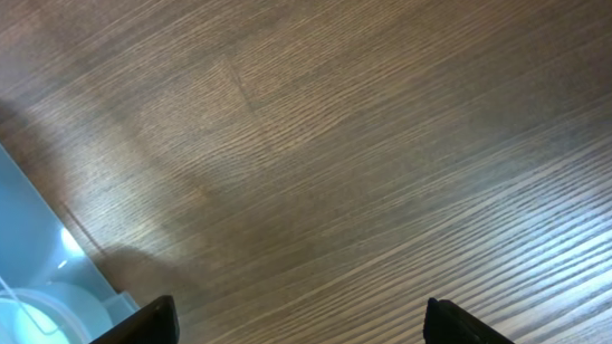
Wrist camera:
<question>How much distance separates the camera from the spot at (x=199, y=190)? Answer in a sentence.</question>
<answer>The spot at (x=199, y=190) is at a depth of 32.4 centimetres.</answer>
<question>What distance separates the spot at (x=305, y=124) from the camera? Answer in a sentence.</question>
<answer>Measured from the camera, the spot at (x=305, y=124) is 31.4 centimetres away.</answer>
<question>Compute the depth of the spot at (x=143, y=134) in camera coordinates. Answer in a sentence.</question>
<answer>In camera coordinates, the spot at (x=143, y=134) has a depth of 32.3 centimetres.</answer>
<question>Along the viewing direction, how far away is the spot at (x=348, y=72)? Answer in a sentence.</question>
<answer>Seen from the camera, the spot at (x=348, y=72) lies at a depth of 30.9 centimetres.</answer>
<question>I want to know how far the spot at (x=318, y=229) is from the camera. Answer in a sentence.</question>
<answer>The z-distance from the camera to the spot at (x=318, y=229) is 32.1 centimetres.</answer>
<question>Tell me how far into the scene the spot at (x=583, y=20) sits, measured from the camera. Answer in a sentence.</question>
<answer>The estimated depth of the spot at (x=583, y=20) from the camera is 29.6 centimetres.</answer>
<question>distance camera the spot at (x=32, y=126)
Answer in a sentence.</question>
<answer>The scene depth at the spot at (x=32, y=126) is 32.7 centimetres.</answer>
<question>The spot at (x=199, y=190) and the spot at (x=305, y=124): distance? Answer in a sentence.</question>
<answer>The real-world distance between the spot at (x=199, y=190) and the spot at (x=305, y=124) is approximately 11.1 centimetres.</answer>
